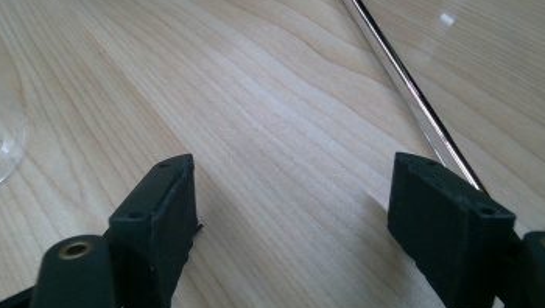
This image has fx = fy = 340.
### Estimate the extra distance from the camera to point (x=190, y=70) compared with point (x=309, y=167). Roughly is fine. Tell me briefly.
2 cm farther.

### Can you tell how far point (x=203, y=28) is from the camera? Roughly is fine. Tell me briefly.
Roughly 15 cm.

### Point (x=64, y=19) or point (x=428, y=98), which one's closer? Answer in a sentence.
Point (x=428, y=98) is nearer the lens.

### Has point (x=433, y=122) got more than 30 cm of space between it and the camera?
no

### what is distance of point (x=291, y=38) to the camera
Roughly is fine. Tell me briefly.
15 cm, roughly.

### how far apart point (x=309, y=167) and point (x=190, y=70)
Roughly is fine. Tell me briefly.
Just about 6 cm.

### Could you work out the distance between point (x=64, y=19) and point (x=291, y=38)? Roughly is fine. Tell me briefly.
roughly 11 cm

